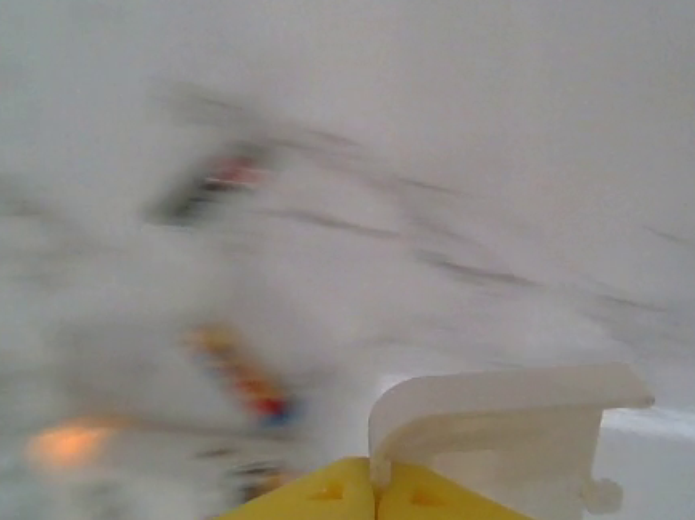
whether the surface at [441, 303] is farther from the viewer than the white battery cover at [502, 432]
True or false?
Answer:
true
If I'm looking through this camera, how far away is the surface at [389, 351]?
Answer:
Estimated at 7.5 inches.
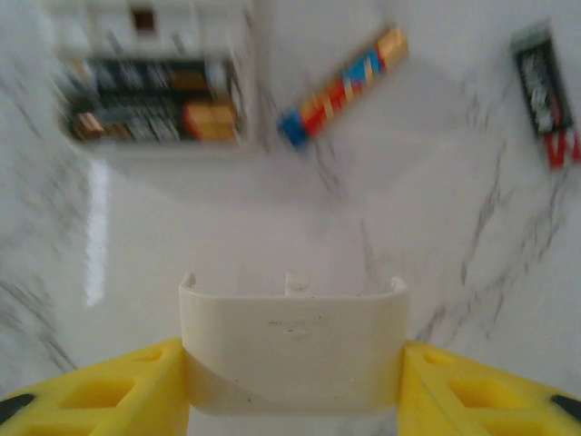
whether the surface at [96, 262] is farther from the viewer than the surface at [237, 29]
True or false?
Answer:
true
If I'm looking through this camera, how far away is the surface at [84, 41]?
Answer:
Estimated at 3.4 inches.
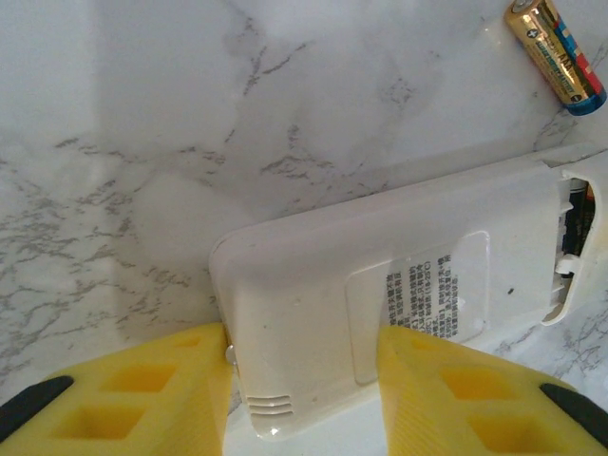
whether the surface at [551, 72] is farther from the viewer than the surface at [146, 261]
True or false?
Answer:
true
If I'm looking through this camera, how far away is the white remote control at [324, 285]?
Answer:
Estimated at 3.1 inches.
